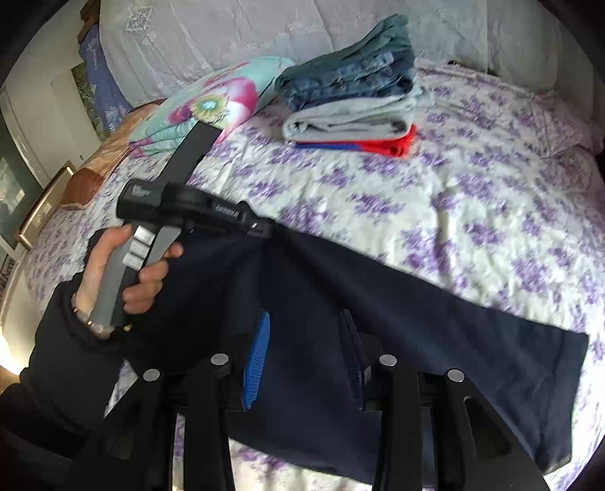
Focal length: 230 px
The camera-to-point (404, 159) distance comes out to 32.1 centimetres.
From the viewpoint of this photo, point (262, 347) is 10.2 centimetres away.
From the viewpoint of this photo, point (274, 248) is 25.6 centimetres away.
